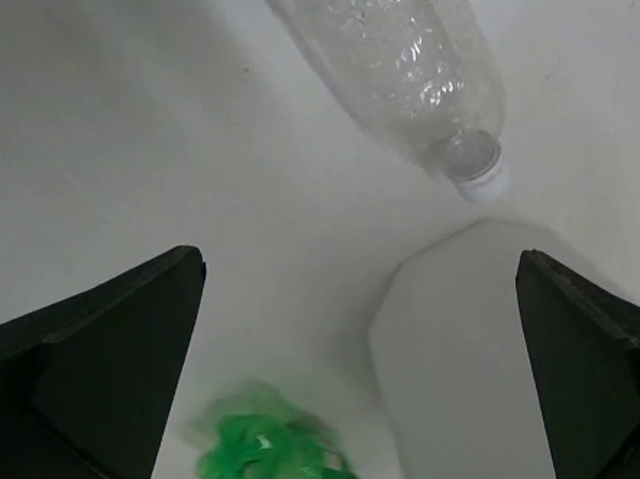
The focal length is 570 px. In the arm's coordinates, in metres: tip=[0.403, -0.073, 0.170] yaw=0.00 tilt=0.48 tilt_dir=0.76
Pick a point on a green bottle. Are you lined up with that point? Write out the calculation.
Green bottle: at (274, 469)
Spot straight below the gripper: (253, 69)
Offset right in the picture ≈ -0.024 m (measured parallel to the ground, though from here the point appears right of the landing spot)
Offset up in the picture ≈ -0.241 m
Picture right, in the arm's axes = (cos(yaw), sin(yaw)) = (cos(0.00), sin(0.00)) = (1.000, 0.000)
Picture up, in the arm's axes = (-sin(yaw), cos(yaw)) = (0.000, 1.000)
Move = offset right × picture right + offset up × picture up = -0.024 × (1.000, 0.000) + (-0.241) × (0.000, 1.000) = (-0.024, -0.241) m
Goal = tip + move = (0.403, -0.073) + (-0.024, -0.241) = (0.379, -0.314) m
Length of the move = √((-0.024)² + (-0.241)²) = 0.242 m
Lined up (within 0.02 m)? 0.242 ≥ 0.02, so no
